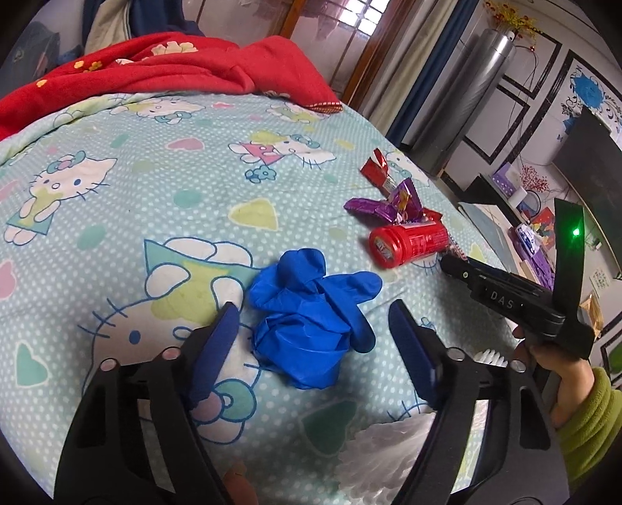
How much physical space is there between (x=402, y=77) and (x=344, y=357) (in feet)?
6.790

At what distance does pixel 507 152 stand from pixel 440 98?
0.855 metres

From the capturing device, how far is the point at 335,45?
1352mm

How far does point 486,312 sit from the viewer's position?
20.1 cm

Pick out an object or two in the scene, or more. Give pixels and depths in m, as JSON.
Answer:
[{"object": "red blanket", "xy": [155, 74], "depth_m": 0.220}, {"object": "crumpled blue glove", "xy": [311, 322], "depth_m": 0.104}]

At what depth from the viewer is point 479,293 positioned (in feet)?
0.491

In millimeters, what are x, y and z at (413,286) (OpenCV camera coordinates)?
(84, 32, 181)

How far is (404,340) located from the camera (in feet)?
0.304

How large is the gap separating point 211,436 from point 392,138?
7.544 ft

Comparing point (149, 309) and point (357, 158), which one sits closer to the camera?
point (149, 309)

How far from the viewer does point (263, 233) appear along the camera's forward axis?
15.9 cm

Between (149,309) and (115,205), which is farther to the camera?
(115,205)

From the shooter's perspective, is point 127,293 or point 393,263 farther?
point 393,263

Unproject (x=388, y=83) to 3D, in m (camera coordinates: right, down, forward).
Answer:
(0.643, -1.366, 1.574)

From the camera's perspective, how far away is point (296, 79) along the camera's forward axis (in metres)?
0.336

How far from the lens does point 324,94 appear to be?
36.3 centimetres

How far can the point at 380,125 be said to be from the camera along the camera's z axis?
178.9 centimetres

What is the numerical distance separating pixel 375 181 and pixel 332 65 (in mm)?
1860
